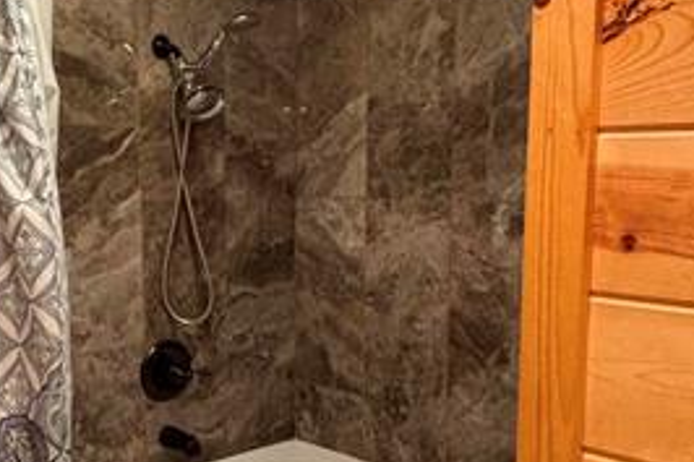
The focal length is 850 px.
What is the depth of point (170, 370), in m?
2.42
